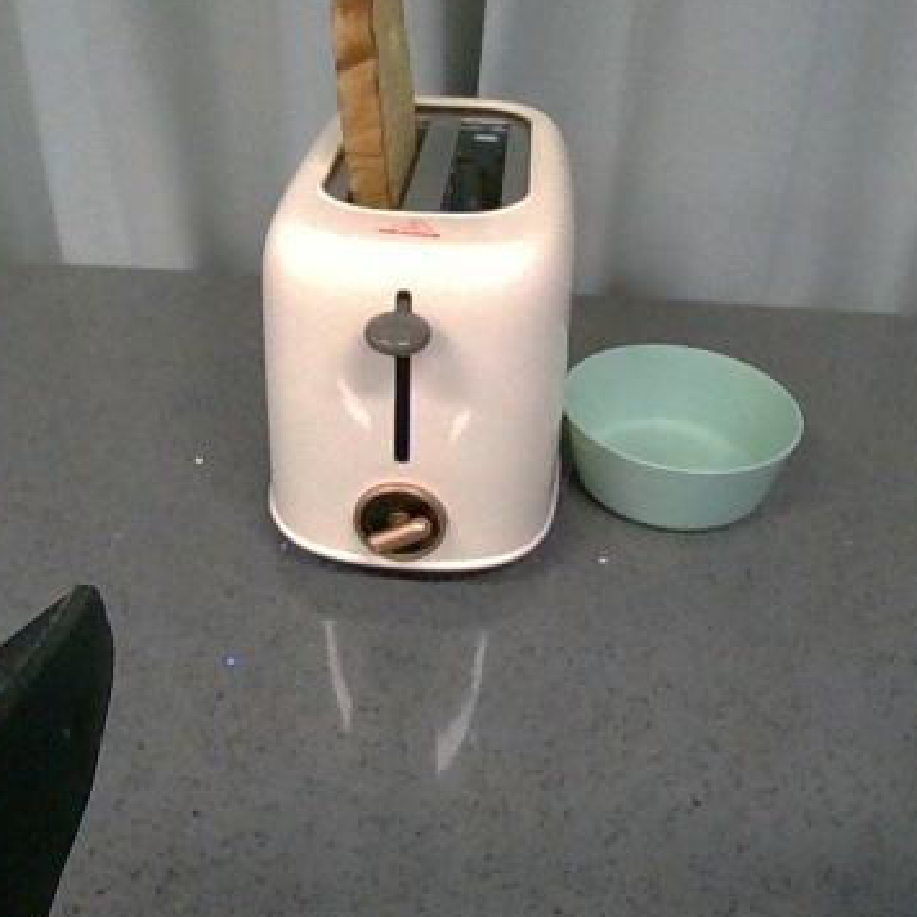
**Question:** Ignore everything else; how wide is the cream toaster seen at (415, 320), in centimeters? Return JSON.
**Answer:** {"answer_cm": 12.2}

